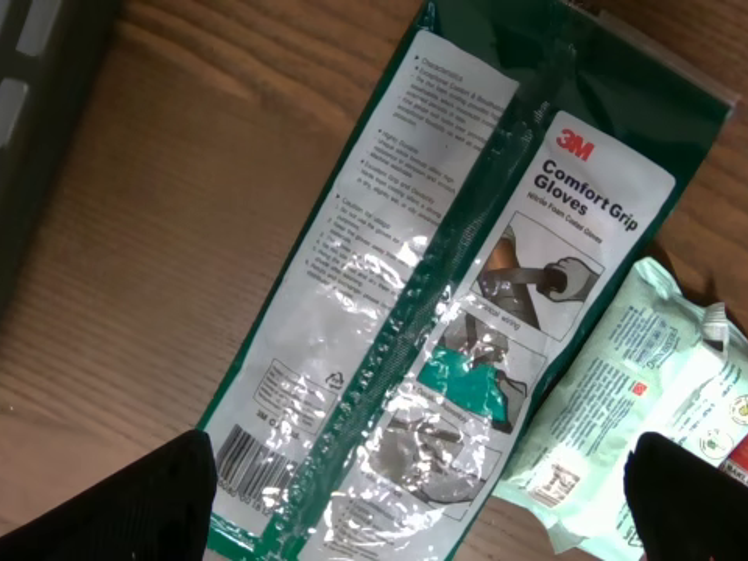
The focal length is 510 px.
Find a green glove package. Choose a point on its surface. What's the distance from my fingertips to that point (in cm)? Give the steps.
Where the fingertips would meet: at (411, 460), depth: about 9.5 cm
Green glove package: at (532, 139), depth: about 21.1 cm
Ahead = object depth - fingertip depth = 21.1 - 9.5 = 11.6 cm
Right of the fingertips: about 4.9 cm
Down from the fingertips: about -9.3 cm
Straight-line distance = sqrt(ahead^2 + right^2 + down^2) = sqrt(11.6^2 + 4.9^2 + (-9.3)^2) = 15.7 cm
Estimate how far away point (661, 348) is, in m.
0.21
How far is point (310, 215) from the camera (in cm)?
22.7
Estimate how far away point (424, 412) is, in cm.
22.6
